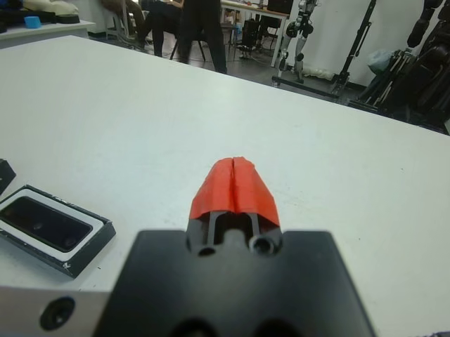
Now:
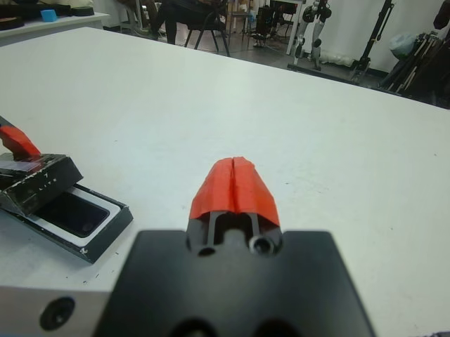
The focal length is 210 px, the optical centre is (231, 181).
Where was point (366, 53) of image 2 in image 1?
[346, 67]
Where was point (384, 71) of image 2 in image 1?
[362, 85]
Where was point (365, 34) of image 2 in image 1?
[345, 50]
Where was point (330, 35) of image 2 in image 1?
[312, 50]
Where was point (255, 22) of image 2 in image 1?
[241, 34]
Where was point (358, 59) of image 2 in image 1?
[338, 73]
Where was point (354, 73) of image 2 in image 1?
[334, 86]
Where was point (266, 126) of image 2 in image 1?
[248, 141]
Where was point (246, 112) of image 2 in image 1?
[229, 126]
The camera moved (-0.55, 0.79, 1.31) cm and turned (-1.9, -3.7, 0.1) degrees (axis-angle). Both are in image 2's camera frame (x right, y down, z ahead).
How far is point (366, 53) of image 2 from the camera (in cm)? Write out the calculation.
Match in image 1: (346, 67)
Lens distortion: small
With the camera's turn undone = (346, 67) rotated by (1.9, 3.7, -0.1) degrees = (367, 53)
Shift in x = 367 - 366 = 1 px, too small to triangulate
Depth ≈ 258.9 cm
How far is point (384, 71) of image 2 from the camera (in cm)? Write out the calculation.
Match in image 1: (362, 85)
Lens distortion: small
With the camera's turn undone = (362, 85) rotated by (1.9, 3.7, -0.1) degrees = (384, 72)
Shift in y = 72 - 71 = 1 px, too small to triangulate
Depth ≈ 285.7 cm
